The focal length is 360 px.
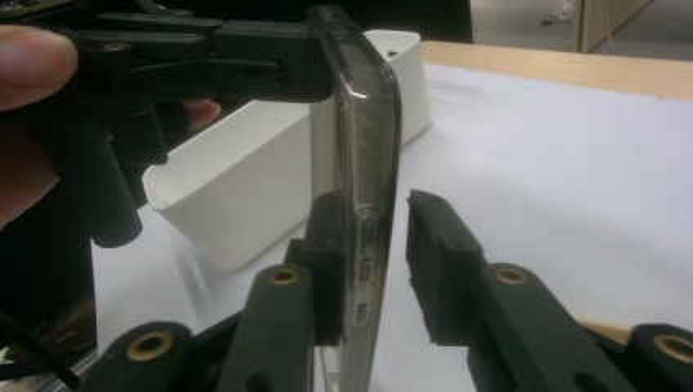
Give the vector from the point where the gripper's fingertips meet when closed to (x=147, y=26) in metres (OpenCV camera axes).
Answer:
(-0.079, -0.068, 0.012)

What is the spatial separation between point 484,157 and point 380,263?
27.3 cm

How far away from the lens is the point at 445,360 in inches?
8.13

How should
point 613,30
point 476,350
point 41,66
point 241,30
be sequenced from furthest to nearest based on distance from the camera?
point 613,30 → point 241,30 → point 41,66 → point 476,350

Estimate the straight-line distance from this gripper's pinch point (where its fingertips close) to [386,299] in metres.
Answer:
0.152

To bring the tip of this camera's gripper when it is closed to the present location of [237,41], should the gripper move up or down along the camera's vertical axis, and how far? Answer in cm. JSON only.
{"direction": "up", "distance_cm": 5.7}

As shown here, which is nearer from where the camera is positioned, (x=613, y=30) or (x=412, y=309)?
(x=412, y=309)

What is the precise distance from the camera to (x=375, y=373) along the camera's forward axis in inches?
8.45

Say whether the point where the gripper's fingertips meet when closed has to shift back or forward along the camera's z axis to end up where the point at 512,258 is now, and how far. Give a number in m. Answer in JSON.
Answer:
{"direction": "forward", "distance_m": 0.126}

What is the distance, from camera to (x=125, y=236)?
0.179 metres

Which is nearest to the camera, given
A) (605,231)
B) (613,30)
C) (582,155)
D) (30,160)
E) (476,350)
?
(476,350)

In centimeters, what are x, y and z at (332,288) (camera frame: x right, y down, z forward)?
(-0.3, 2.0, 7.6)

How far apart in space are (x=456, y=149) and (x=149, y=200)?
0.271 metres

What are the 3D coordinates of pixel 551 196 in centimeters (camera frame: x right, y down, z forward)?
(15.4, 0.0, 26.3)

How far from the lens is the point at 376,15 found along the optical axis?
3.671ft

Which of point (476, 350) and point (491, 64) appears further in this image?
point (491, 64)

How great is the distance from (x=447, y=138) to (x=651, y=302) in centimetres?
21.2

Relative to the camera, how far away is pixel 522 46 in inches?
69.76

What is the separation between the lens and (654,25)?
1526 mm

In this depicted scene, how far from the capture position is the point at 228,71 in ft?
0.370

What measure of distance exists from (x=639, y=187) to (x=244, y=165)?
0.285 meters

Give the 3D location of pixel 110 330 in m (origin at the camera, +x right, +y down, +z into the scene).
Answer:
(-0.215, 0.123, 0.322)

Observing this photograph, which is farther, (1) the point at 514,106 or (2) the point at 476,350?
(1) the point at 514,106

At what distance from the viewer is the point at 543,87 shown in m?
0.361

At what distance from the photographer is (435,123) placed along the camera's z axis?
0.380 meters

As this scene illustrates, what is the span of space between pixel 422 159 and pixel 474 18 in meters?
2.310

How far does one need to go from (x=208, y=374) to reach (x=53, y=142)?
0.137 m
